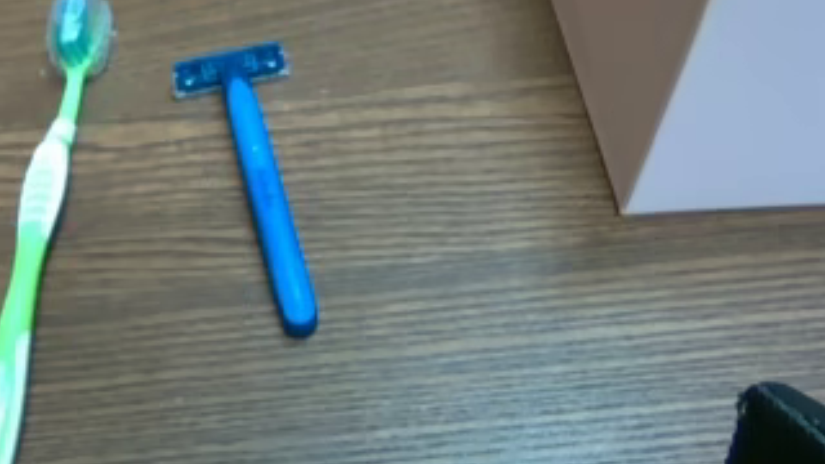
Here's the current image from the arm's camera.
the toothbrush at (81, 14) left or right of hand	Left
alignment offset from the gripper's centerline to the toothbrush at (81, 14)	9.2 cm left and 2.9 cm down
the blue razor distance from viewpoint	30.6 cm
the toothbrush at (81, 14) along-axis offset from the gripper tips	22.1 cm
